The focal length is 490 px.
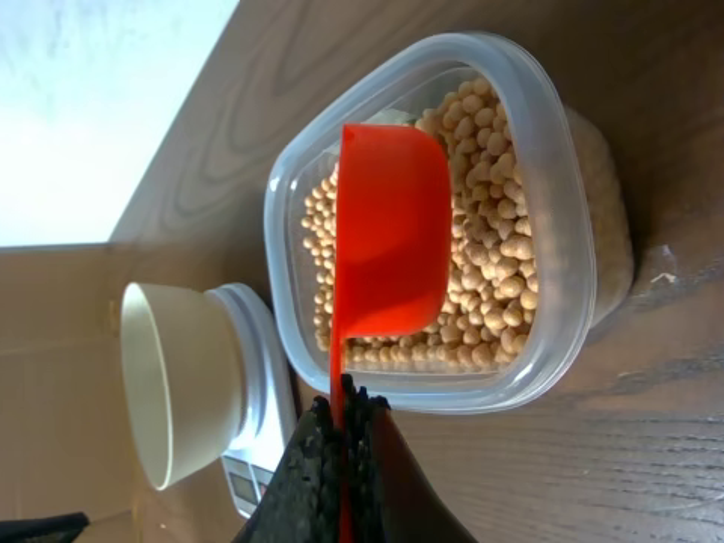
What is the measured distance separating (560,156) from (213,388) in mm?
298

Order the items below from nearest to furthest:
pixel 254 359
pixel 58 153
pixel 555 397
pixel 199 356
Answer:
pixel 555 397 < pixel 199 356 < pixel 254 359 < pixel 58 153

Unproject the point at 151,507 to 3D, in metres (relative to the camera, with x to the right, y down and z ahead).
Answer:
(-0.406, 0.455, 0.916)

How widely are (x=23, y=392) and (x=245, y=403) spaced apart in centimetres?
88.1

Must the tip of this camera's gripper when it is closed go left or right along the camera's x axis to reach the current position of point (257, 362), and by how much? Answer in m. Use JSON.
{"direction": "left", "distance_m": 0.077}

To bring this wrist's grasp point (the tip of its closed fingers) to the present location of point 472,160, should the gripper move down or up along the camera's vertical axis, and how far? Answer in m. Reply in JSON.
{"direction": "up", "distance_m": 0.071}

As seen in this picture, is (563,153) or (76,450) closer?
(563,153)

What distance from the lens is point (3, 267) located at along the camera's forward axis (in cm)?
99.7

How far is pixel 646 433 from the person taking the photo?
0.180 m

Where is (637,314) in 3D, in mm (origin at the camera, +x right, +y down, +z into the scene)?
(97, 15, 179)

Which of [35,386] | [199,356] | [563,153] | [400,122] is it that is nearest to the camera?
[563,153]

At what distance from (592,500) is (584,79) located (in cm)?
16.3

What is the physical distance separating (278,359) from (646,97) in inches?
11.80

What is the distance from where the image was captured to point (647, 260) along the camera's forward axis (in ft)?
0.576

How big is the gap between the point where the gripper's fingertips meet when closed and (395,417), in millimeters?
208

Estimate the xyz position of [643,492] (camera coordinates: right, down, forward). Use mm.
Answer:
(101, 80, 182)

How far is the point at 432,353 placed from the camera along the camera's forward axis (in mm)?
182

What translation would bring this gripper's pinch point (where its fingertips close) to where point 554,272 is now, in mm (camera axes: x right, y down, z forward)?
(54, -34, 31)

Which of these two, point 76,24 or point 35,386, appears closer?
point 76,24

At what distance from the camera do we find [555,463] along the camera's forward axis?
21.0 cm

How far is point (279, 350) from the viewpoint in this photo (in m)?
0.390

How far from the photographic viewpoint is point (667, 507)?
176 millimetres

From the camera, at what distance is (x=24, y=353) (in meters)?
0.995

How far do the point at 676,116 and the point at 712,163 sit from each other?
19mm

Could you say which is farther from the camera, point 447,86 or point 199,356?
point 199,356

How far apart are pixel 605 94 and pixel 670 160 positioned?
34 millimetres

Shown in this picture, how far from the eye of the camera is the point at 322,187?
0.237 m
